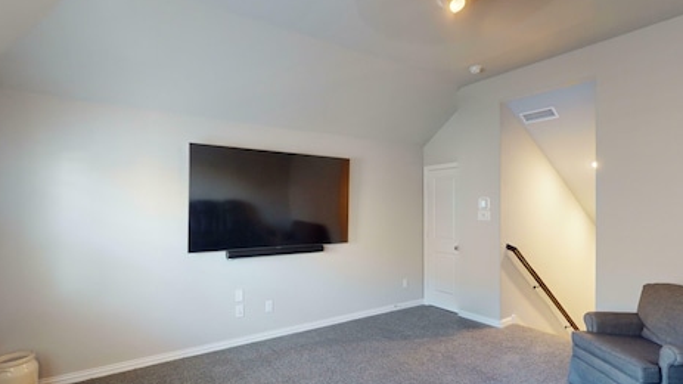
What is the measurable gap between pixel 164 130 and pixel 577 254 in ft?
18.9

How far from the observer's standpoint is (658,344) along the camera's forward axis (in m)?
2.50

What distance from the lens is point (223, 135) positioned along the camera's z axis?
12.0 feet

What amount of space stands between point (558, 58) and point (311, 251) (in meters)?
3.39

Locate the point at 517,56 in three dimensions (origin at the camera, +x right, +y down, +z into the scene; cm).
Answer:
(182, -139, 365)

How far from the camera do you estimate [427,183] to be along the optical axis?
17.1 feet

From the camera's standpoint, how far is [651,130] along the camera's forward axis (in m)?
3.04

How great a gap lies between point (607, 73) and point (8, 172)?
521cm

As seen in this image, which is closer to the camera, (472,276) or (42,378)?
(42,378)

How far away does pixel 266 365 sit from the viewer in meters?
3.16

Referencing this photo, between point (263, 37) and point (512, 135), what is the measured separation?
3.17 m

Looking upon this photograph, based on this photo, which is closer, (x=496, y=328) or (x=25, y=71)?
(x=25, y=71)

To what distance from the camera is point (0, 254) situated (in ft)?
8.83

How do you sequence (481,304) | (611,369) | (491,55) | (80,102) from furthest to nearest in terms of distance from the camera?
(481,304) → (491,55) → (80,102) → (611,369)

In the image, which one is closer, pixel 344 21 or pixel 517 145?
pixel 344 21

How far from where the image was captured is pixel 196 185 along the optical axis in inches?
135

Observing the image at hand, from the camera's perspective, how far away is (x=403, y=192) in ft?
16.6

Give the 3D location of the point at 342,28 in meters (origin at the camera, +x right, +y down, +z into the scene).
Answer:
(0.02, -1.38, 3.04)

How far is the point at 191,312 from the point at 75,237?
120 cm

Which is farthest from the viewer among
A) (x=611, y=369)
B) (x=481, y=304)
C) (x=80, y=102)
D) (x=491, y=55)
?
(x=481, y=304)

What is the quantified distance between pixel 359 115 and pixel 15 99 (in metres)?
3.17

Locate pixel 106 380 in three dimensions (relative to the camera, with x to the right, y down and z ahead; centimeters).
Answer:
(-197, 159, 289)

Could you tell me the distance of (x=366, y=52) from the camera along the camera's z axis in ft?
11.5
